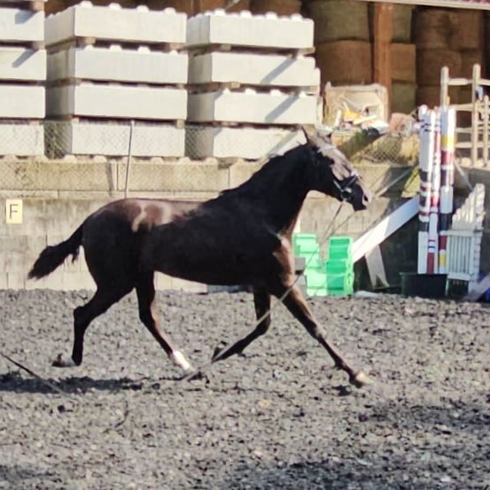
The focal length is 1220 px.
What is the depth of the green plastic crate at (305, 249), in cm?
1452.3
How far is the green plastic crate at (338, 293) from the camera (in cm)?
1486.7
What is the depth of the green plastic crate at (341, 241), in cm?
1493.0
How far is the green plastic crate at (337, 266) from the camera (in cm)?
1489.1
